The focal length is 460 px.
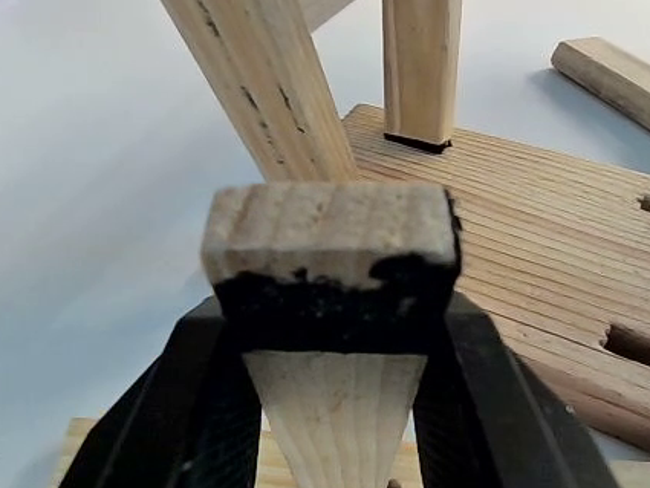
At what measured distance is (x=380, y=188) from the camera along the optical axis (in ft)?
0.22

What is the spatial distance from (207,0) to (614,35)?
0.37 m

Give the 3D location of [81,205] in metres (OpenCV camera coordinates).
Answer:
(-0.145, -0.023, 0.277)

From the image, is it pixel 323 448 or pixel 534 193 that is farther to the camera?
pixel 534 193

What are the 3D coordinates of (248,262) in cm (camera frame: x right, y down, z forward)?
(-1.0, 0.2, 6.1)

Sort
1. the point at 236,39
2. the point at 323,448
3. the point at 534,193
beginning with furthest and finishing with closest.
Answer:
the point at 534,193 > the point at 236,39 > the point at 323,448

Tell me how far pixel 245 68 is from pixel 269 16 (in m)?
0.02

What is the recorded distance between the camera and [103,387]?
0.646 ft

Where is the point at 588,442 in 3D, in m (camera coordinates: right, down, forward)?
(0.032, 0.024, 0.056)

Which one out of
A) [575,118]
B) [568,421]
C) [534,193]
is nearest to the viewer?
[568,421]

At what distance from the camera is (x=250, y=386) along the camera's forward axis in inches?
3.13

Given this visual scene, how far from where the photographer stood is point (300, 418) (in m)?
0.09

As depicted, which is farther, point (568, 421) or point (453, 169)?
point (453, 169)

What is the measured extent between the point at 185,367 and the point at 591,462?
0.05 metres

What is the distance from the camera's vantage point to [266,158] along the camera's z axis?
6.55 inches

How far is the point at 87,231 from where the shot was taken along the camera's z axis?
26.1 cm

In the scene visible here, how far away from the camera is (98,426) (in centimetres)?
5.9

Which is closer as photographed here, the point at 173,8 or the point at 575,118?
the point at 173,8

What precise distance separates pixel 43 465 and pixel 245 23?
0.579 ft

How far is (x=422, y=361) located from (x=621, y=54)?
1.112 feet

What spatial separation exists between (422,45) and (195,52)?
0.13 m

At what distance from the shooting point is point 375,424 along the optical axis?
92 mm

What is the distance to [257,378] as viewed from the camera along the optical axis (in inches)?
3.17
